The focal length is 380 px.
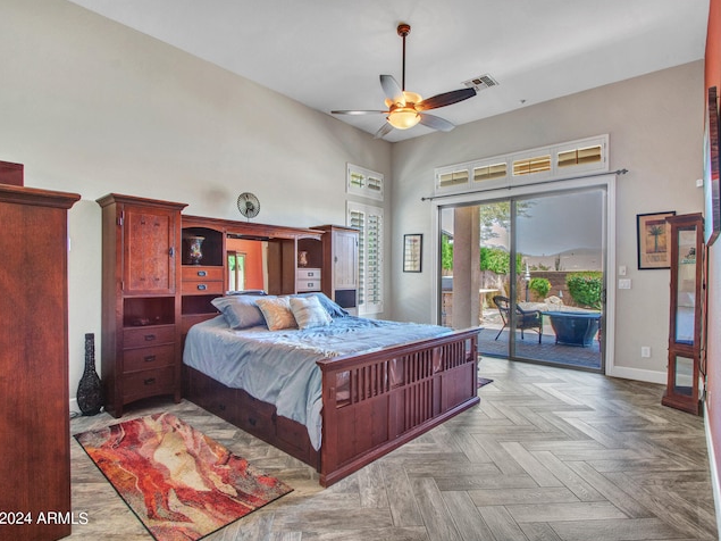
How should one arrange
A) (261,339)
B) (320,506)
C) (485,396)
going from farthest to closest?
(485,396), (261,339), (320,506)

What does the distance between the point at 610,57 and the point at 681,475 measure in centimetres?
396

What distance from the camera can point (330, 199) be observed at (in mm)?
5663

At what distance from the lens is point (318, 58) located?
4.12 metres

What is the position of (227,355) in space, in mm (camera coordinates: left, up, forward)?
(1083, -690, 3102)

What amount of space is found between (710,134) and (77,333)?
15.6 ft

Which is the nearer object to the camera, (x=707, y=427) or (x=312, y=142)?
(x=707, y=427)

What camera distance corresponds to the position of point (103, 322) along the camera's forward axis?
346 centimetres

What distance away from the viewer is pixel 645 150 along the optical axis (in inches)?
170

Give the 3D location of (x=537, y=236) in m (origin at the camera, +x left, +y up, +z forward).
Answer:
(-2.44, 0.46, 5.23)

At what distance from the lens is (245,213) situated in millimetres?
4529

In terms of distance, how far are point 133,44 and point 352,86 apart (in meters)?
2.36

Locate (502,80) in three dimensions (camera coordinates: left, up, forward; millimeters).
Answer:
(-1695, 2271, 4545)

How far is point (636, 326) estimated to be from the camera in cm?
441

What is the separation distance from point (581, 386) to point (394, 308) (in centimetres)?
316

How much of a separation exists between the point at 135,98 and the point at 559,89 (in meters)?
4.81

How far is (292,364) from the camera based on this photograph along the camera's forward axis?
2548mm

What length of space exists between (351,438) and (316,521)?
0.56m

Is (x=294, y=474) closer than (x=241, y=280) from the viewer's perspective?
Yes

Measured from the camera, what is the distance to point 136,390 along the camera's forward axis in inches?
132

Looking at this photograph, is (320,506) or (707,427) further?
(707,427)

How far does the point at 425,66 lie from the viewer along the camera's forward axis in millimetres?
4231

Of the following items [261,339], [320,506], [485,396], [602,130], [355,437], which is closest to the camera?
[320,506]
